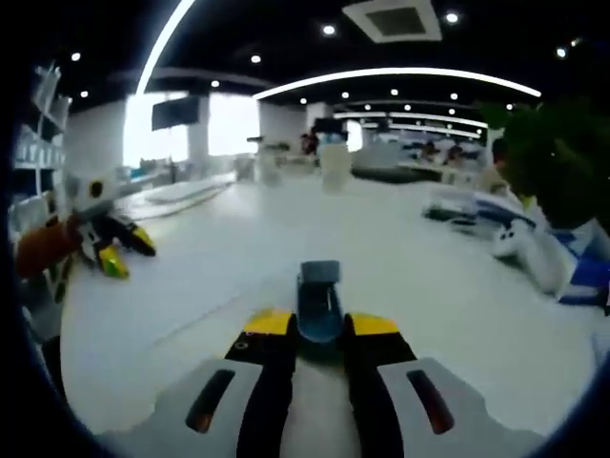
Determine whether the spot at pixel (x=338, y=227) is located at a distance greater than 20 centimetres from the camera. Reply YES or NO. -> YES.
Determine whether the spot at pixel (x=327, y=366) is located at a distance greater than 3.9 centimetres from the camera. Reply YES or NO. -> YES.
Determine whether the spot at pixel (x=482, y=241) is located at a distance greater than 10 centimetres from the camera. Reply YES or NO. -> YES.
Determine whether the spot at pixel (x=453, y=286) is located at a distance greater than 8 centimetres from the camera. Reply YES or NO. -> YES.
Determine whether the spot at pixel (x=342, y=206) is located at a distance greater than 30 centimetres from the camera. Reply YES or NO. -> YES.
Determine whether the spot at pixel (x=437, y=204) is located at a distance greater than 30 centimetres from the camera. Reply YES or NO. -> YES.
